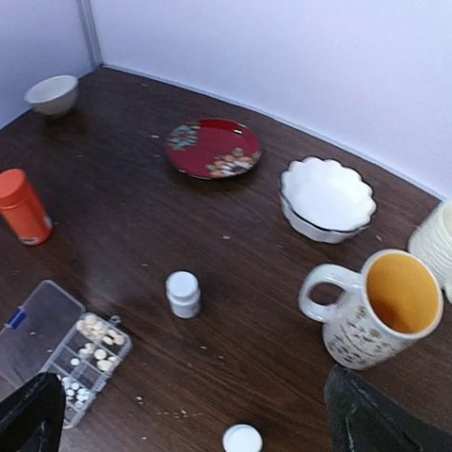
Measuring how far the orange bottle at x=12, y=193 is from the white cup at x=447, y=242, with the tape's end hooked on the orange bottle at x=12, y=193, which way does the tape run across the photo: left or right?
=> right
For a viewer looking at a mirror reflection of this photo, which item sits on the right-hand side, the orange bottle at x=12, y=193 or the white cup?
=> the orange bottle
